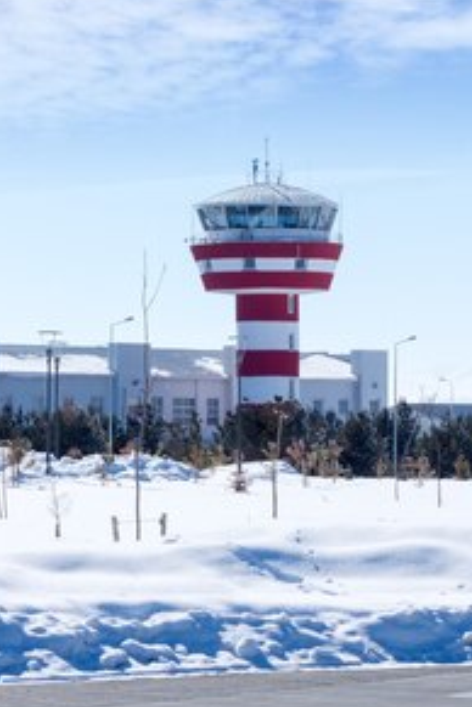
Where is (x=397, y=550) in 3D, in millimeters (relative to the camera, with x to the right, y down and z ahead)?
(1791, 2182, 25609)

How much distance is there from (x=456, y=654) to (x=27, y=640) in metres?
3.84

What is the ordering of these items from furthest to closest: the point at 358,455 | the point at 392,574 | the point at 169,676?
the point at 358,455 → the point at 392,574 → the point at 169,676

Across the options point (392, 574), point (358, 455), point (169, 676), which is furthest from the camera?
point (358, 455)

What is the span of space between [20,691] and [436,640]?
4.75m

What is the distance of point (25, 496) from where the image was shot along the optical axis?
147 ft

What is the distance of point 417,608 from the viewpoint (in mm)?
21268

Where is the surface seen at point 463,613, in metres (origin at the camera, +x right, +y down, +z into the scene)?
(2.10, 2.40, 21.31)

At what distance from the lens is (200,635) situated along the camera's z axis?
66.0ft

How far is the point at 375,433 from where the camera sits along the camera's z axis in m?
78.4

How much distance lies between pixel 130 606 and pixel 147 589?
121 centimetres

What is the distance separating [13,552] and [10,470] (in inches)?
1322

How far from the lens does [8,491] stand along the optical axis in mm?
47704

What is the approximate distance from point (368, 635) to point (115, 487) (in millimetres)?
28745

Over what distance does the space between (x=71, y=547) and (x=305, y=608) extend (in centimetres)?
349

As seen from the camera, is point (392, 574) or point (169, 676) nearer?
point (169, 676)

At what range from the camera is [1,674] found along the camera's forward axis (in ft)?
60.3

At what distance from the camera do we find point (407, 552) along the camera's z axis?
25.5 m

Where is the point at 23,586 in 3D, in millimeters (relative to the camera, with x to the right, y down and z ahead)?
(-1994, 2188, 21713)

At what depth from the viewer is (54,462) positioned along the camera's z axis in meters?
63.7

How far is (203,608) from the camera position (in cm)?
2101
